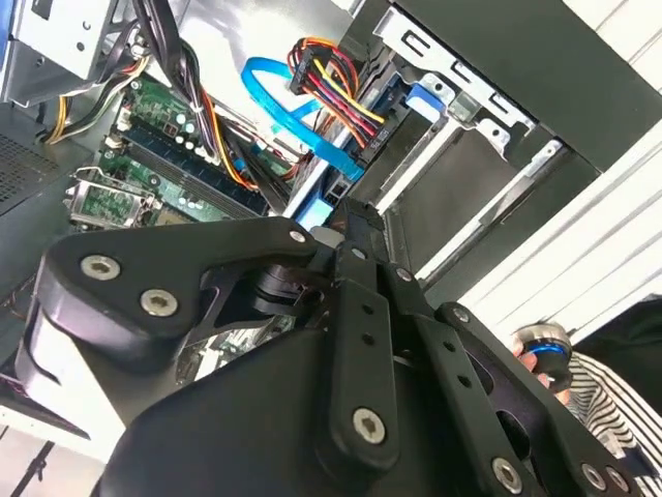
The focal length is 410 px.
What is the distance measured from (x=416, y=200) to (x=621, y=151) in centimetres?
18.0

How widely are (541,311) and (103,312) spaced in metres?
0.48

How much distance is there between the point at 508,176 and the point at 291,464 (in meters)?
0.19

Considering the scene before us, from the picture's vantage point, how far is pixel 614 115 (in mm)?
172

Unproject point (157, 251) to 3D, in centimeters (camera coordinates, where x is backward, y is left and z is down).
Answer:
(-8.5, 3.6, 0.1)

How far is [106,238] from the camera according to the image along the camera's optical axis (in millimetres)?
80

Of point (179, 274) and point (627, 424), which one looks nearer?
point (179, 274)

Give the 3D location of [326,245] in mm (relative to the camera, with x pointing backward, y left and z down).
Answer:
(-129, 1, 0)

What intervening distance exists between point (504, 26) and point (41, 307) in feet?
0.57

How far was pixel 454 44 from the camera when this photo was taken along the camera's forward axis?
0.528 feet

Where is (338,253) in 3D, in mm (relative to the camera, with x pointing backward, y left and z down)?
(-124, -3, 2)

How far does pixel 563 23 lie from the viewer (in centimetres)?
15.5

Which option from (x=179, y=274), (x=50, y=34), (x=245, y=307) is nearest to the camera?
(x=179, y=274)

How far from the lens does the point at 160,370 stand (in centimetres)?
7.4

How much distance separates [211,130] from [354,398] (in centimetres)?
26.2

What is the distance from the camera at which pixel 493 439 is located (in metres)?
0.07

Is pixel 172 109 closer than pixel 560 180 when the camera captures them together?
No

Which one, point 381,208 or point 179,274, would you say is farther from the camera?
point 381,208

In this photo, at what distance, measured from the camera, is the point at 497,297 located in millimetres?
449

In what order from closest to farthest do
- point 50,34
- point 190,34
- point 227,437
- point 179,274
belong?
1. point 227,437
2. point 179,274
3. point 50,34
4. point 190,34

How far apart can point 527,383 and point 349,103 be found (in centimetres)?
14.3

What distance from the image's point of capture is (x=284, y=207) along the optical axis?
1.004ft

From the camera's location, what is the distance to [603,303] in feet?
1.45
